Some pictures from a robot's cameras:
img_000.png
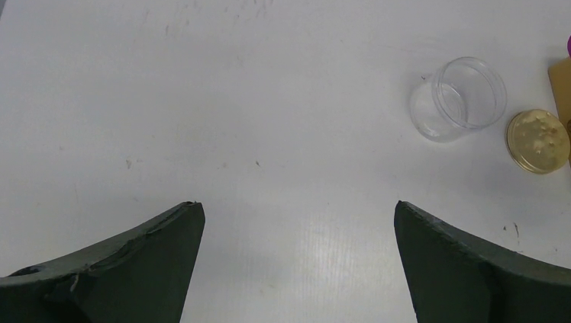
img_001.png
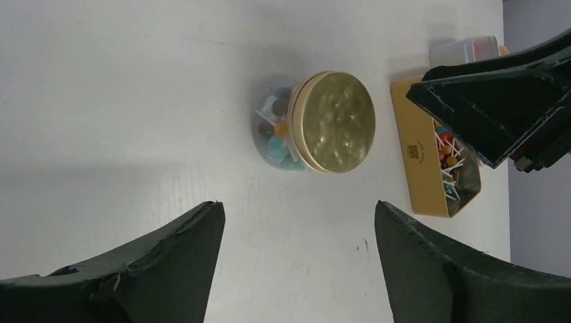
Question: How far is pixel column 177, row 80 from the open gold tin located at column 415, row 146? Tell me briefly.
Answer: Just about 30.4 cm.

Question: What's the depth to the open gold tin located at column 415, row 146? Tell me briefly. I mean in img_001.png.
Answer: Estimated at 42.3 cm.

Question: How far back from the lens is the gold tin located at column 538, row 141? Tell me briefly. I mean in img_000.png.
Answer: Approximately 39.7 cm.

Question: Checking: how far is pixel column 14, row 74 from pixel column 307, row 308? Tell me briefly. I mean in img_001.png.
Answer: Around 30.2 cm.

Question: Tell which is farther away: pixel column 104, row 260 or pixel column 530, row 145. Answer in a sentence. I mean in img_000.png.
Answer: Pixel column 530, row 145 is further.

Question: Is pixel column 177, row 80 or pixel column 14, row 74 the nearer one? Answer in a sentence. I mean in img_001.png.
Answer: That would be pixel column 14, row 74.

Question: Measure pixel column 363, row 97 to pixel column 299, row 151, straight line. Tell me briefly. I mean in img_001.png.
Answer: 7.7 cm or so.

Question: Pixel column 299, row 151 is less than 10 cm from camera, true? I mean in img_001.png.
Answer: no

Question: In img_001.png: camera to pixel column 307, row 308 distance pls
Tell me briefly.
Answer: Close to 33.3 cm.

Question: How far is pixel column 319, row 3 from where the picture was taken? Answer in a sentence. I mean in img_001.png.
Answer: It's 35.2 cm away.

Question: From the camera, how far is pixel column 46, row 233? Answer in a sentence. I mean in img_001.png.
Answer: The depth is 20.5 cm.

